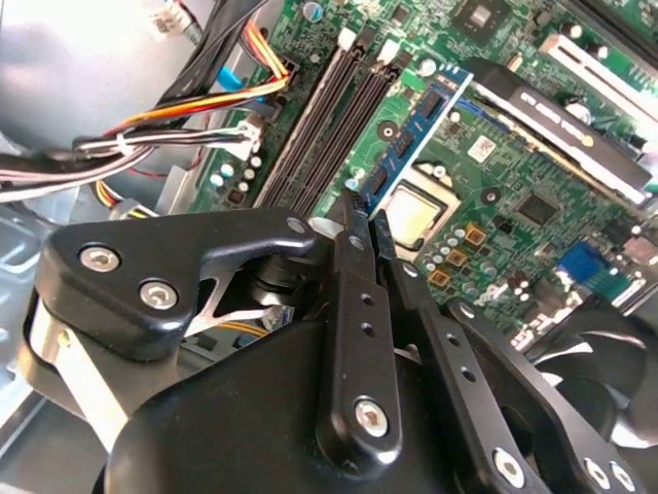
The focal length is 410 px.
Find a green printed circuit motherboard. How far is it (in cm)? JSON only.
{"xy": [528, 162], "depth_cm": 23.6}
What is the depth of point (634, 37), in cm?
19.4
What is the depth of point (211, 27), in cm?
15.6
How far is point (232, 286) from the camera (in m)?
0.113
